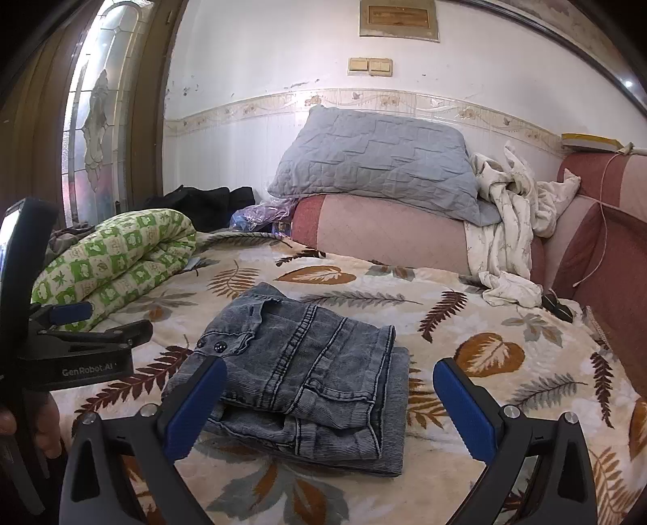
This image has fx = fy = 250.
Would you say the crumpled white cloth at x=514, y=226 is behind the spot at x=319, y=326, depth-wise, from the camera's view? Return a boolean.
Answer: true
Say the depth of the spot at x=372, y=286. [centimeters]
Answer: 53.1 centimeters
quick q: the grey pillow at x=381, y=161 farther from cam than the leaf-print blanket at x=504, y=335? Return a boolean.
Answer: true
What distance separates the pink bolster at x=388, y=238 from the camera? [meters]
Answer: 0.633 meters
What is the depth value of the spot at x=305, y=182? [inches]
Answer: 26.2 inches
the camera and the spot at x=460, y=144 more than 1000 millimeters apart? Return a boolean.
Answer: false
